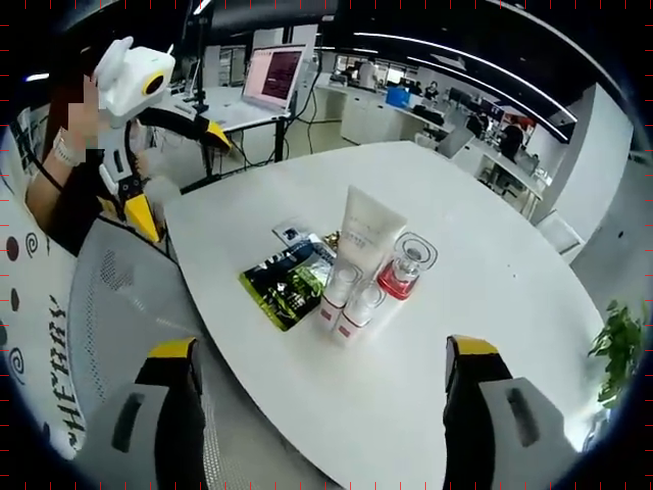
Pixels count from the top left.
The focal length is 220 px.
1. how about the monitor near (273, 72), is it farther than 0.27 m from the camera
Yes.
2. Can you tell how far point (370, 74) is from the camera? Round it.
3.13 m.
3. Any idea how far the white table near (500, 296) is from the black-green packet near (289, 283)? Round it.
0.45 m.
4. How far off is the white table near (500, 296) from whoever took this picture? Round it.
0.35 m.
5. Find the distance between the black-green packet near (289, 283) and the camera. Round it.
0.32 m.
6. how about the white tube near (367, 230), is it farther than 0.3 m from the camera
No.
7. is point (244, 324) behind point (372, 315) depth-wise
Yes.
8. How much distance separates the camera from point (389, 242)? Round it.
0.18 m.
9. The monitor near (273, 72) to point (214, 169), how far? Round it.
1.50 m.
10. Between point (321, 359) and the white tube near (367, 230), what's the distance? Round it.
0.18 m.
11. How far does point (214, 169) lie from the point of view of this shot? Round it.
1.75 m.
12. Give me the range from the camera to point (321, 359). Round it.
0.25 m.
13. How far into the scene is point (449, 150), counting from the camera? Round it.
1.61 m.
